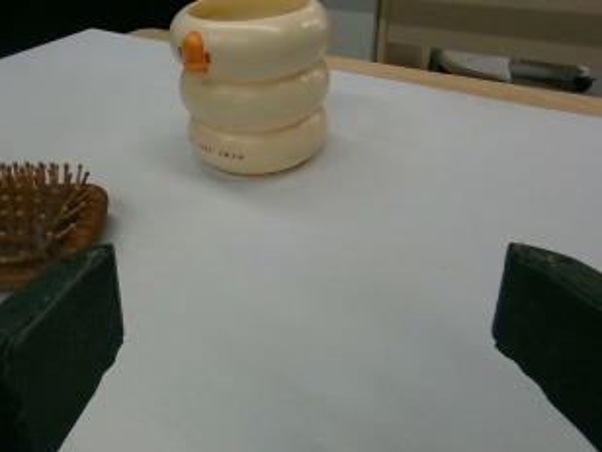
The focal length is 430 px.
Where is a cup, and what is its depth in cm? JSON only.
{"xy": [249, 44], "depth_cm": 23.6}
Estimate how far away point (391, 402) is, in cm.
16.7
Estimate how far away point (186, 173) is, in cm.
30.6
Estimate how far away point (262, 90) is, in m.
0.256
